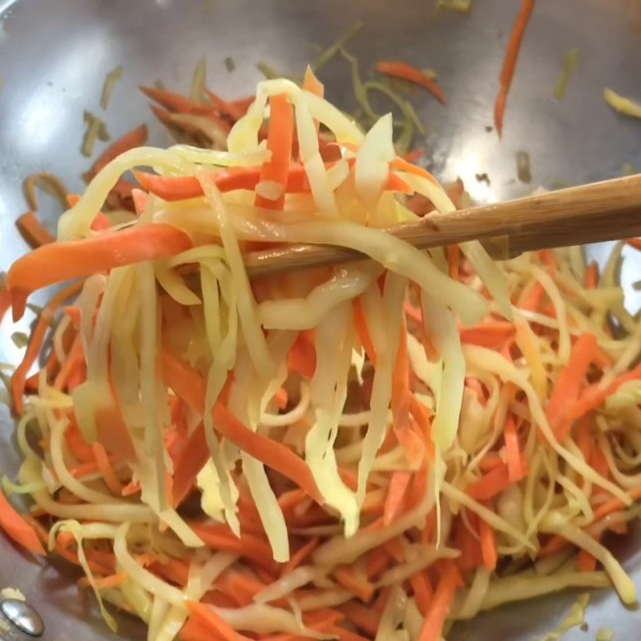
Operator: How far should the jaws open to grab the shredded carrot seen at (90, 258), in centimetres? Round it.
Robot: Roughly 1 cm
